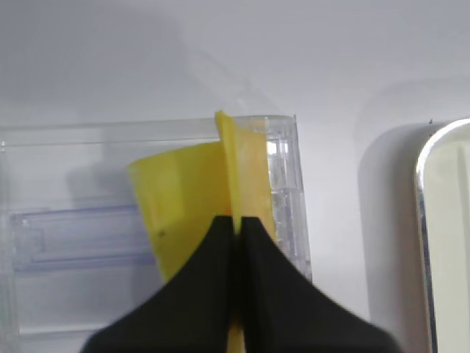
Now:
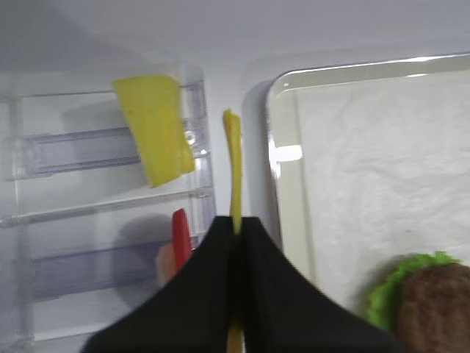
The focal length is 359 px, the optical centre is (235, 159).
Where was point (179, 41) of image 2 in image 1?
[255, 55]
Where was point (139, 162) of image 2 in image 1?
hidden
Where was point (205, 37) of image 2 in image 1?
[300, 48]
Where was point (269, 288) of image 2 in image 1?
on the gripper
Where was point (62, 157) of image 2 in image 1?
[69, 242]
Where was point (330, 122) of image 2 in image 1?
out of view
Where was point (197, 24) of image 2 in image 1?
[286, 25]
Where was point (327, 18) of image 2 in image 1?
out of view
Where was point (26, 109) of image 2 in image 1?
[18, 166]
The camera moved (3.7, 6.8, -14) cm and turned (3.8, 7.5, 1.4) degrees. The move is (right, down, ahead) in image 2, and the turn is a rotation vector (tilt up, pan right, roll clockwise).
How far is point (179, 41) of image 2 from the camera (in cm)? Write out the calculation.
Same point in image 1: (255, 55)
Lens distortion: small
Without the rotation = (255, 55) rotated by (-3.8, -7.5, -1.4) degrees = (206, 80)
Parallax in y = 80 − 41 = 39 px
Pixels from centre = 80 − 159 = -79 px
Depth = (focal length × move down − pixels from centre × move ahead) / parallax = (359 × 6.8 − (-79) × (-14)) / 39 = (2441.2 − 1106) / 39 = 1335.2 / 39 = 34.2 cm
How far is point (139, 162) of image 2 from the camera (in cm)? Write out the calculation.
Same point in image 1: hidden, so can't triangulate
Depth by eye ≈ 33.9 cm
